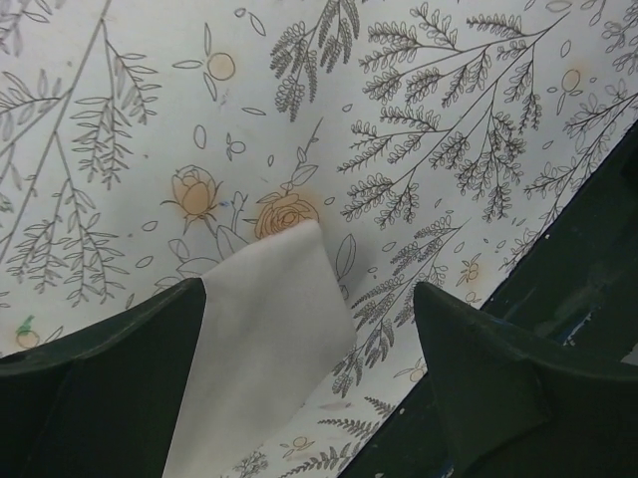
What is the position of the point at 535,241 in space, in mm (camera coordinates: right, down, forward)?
(115, -1, 198)

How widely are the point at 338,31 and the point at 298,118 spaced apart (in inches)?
1.32

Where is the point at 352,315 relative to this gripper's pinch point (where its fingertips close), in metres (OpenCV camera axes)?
(0.021, 0.017, 0.038)

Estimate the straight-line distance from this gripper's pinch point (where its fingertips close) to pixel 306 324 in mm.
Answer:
28

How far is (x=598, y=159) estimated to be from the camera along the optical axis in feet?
0.614

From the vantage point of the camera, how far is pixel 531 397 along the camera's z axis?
71 mm

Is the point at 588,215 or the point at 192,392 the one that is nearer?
the point at 192,392

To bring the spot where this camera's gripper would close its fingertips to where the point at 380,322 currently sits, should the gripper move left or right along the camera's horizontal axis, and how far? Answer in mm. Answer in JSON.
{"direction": "right", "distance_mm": 35}

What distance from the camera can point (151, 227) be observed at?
0.494ft

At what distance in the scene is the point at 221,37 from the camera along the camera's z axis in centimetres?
13.2

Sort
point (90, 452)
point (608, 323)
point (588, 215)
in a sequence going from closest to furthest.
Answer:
point (90, 452) < point (588, 215) < point (608, 323)

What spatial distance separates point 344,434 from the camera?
0.710 ft

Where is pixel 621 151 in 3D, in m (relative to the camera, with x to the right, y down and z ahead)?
(0.152, -0.044, 0.189)

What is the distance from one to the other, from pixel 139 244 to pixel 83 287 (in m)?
0.029

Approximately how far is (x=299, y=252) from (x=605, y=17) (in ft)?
0.527

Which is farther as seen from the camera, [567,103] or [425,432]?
[425,432]

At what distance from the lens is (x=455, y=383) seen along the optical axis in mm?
108

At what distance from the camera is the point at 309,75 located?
0.471 ft

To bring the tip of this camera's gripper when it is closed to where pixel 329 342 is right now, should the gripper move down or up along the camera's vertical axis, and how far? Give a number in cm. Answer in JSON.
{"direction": "down", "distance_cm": 2.7}

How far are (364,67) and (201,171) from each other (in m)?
0.073

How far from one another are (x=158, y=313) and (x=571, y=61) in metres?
0.191

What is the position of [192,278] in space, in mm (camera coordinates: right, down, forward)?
(-45, 14, 148)

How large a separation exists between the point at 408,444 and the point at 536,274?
125mm

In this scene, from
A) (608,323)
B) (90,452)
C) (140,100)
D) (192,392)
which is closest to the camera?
(90,452)

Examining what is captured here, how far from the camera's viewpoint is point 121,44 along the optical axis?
126 mm

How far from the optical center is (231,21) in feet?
0.431

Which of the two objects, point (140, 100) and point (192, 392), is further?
point (192, 392)
